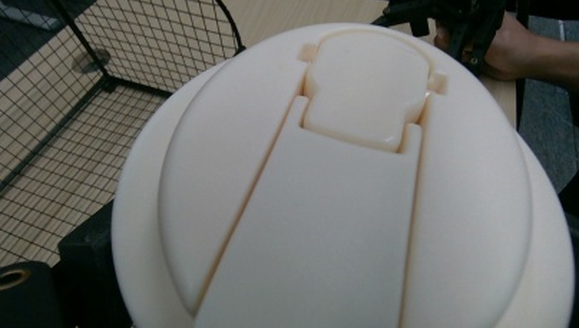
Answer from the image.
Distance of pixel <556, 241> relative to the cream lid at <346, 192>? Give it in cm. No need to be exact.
It comes to 4 cm.
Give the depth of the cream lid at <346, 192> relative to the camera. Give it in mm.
About 58 mm.
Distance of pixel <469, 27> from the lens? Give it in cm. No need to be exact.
28 cm from the camera.
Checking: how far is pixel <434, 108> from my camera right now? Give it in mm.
Roughly 68 mm from the viewpoint.
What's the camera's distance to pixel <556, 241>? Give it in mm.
Looks like 62 mm.
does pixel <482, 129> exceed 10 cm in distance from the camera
no
